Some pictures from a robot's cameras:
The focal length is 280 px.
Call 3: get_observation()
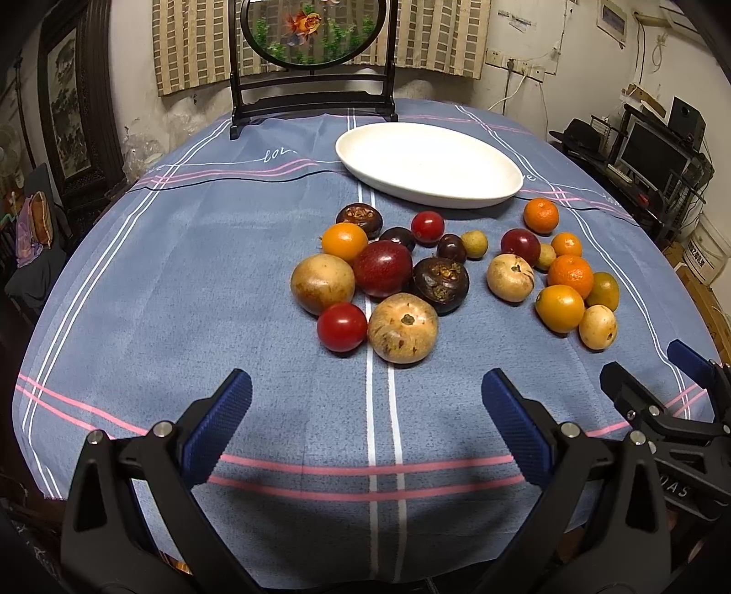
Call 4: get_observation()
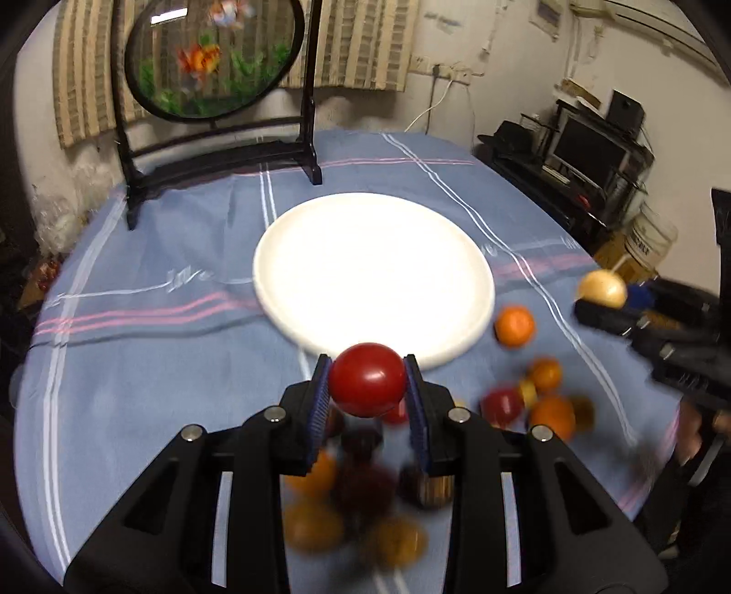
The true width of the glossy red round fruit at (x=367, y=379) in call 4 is three centimetres.
